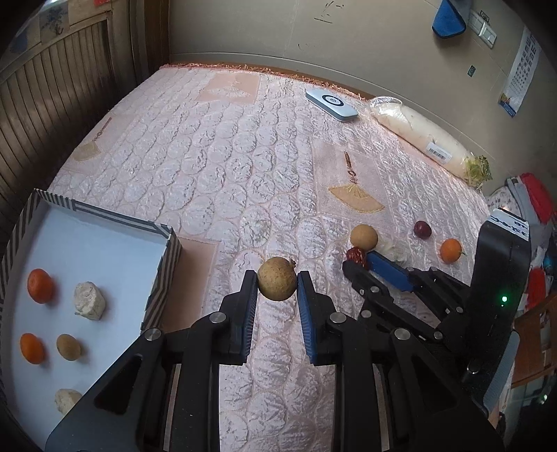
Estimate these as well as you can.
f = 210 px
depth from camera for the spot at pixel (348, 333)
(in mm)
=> 68 millimeters
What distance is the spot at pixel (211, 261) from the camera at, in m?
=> 0.174 meters
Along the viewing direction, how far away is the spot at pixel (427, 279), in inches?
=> 5.8 inches
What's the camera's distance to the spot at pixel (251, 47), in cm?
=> 47.4 centimeters
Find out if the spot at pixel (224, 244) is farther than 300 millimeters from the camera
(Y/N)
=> N
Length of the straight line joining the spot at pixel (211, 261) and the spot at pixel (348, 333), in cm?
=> 13.4 centimeters
